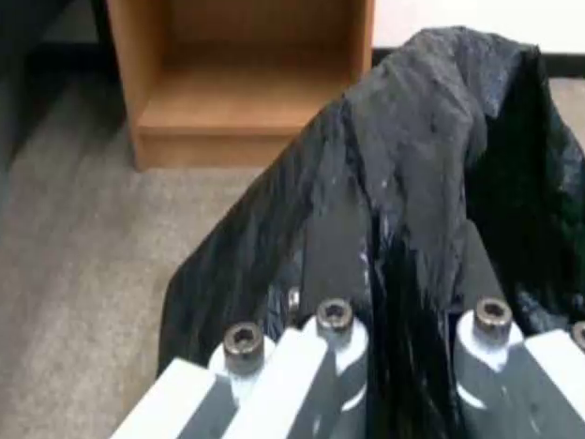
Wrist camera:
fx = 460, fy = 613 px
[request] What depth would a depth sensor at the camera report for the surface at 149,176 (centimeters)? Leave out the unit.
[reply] 81.6
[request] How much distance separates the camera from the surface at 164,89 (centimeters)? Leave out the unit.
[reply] 87.4
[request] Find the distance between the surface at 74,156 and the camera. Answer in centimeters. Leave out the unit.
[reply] 85.8
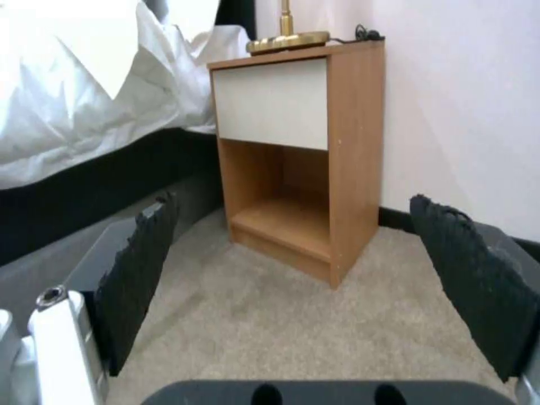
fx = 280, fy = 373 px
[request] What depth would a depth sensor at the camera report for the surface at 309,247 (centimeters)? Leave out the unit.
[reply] 73.7
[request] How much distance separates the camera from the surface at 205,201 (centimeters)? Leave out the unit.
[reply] 113.0
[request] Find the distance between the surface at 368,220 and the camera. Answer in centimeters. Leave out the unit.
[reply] 83.4
